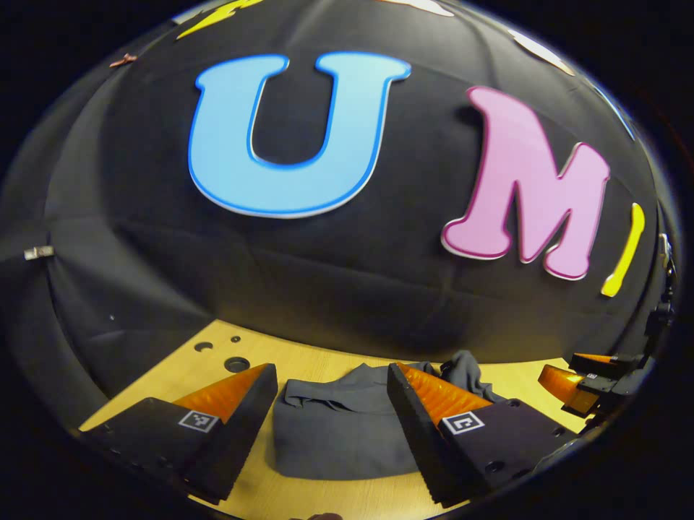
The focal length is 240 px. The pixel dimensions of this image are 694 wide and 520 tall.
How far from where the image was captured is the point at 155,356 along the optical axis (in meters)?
0.407

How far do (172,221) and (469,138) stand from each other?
0.505 metres

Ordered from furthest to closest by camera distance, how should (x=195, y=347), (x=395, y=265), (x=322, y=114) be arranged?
(x=195, y=347) → (x=395, y=265) → (x=322, y=114)

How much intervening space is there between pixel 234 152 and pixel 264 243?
168 millimetres

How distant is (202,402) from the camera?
0.251 ft

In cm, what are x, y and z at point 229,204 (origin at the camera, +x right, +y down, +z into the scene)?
(-17.4, -9.6, 30.4)

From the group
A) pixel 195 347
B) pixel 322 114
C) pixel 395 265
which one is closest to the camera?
pixel 322 114

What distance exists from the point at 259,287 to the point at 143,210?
0.320 meters

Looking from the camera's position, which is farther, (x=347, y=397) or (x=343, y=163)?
(x=347, y=397)

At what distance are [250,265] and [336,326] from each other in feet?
0.652

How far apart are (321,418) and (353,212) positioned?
1.197ft

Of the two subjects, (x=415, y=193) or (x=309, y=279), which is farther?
(x=309, y=279)

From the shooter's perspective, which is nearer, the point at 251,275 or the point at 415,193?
the point at 415,193

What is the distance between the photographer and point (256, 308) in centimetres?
41.5

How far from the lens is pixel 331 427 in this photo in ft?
0.894

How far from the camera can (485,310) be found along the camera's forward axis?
353mm

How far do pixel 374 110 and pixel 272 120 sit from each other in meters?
0.141

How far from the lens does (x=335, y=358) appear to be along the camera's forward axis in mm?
467

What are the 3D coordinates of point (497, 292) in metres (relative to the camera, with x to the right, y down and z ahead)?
(0.257, 0.060, 0.330)

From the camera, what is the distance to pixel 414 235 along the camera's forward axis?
1.004 ft

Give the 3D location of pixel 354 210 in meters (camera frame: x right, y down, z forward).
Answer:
(0.010, -0.074, 0.299)

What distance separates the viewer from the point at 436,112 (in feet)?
0.752

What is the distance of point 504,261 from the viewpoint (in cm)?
30.2
